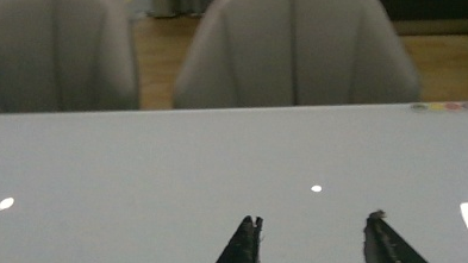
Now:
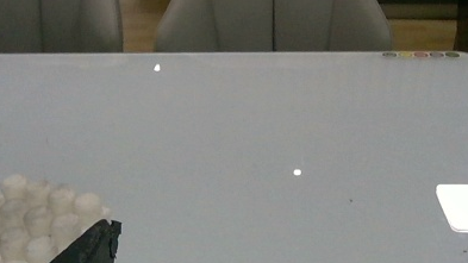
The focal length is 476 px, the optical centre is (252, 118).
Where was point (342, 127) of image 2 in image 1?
[373, 201]
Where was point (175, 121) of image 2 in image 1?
[197, 196]
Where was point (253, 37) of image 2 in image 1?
[273, 84]
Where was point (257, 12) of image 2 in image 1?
[277, 59]
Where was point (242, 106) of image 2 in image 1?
[266, 175]
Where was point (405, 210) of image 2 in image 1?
out of view
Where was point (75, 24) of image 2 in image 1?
[91, 76]
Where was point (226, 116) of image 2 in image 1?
[250, 187]
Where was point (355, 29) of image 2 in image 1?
[380, 74]
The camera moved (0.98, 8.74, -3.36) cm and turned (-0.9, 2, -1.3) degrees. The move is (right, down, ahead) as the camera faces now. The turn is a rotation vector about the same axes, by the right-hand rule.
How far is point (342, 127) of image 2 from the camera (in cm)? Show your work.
Same point in image 1: (373, 201)
Lens distortion: small
Without the rotation = (373, 201) rotated by (0.9, -2, 1.3) degrees = (353, 195)
Disparity in y = 195 − 127 = 68 px
Pixels from centre = 195 − 118 = 77 px
Depth = (focal length × move down − pixels from centre × move ahead) ÷ disparity = (476 × 8.74 − 77 × (-3.36)) ÷ 68 = (4160.24 − (-258.72)) ÷ 68 = 4418.96 ÷ 68 = 65.0 cm
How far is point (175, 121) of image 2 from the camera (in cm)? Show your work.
Same point in image 1: (197, 196)
Lens distortion: small
Without the rotation = (197, 196) rotated by (0.9, -2, 1.3) degrees = (179, 187)
Disparity in y = 187 − 121 = 66 px
Pixels from centre = 187 − 118 = 69 px
Depth = (focal length × move down − pixels from centre × move ahead) ÷ disparity = (476 × 8.74 − 69 × (-3.36)) ÷ 66 = (4160.24 − (-231.84)) ÷ 66 = 4392.08 ÷ 66 = 66.5 cm
